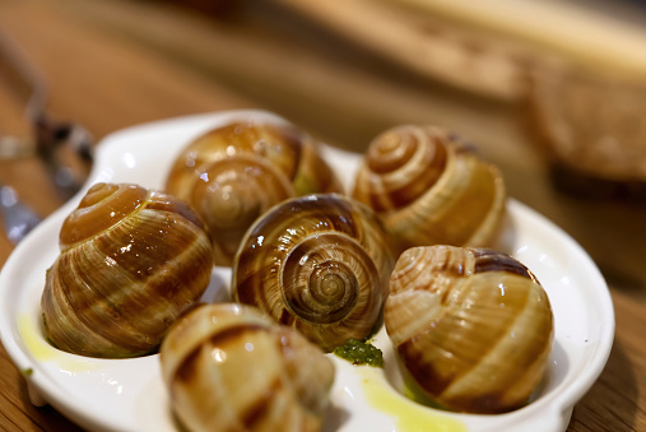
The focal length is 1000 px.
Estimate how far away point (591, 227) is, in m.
0.277
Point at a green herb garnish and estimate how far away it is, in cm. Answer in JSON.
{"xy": [361, 353], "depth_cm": 19.5}
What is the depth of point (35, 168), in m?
0.290
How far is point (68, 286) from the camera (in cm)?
19.1
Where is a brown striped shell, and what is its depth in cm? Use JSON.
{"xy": [246, 176], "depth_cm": 22.1}
